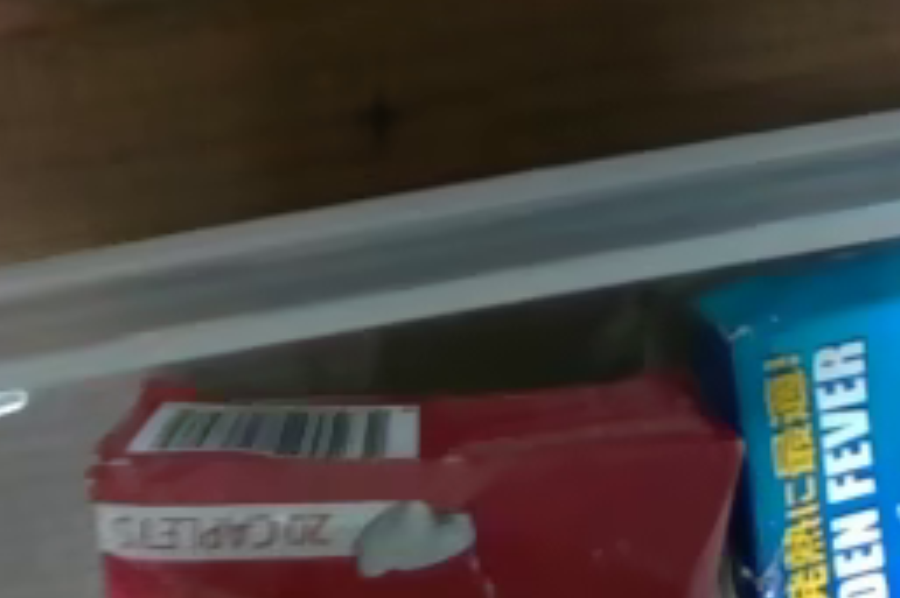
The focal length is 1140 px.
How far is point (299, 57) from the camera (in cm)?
14.6
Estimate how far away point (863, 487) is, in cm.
13.3
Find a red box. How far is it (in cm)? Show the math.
Position in the image: (450, 529)
Endpoints: (104, 553), (729, 500)
Size in pixels = √((729 - 104)² + (553 - 500)²) = 627 px
Actual size ≈ 6.6 cm
Distance = focal length × actual size / size in pixels = 1140 × 6.6 / 627 = 12.0 cm
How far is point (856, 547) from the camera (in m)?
0.135
